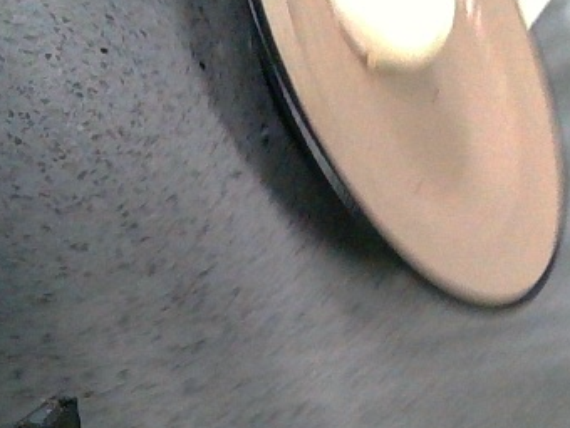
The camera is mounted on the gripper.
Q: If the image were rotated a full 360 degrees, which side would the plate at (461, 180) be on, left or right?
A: right
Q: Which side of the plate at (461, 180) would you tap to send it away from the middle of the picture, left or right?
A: left
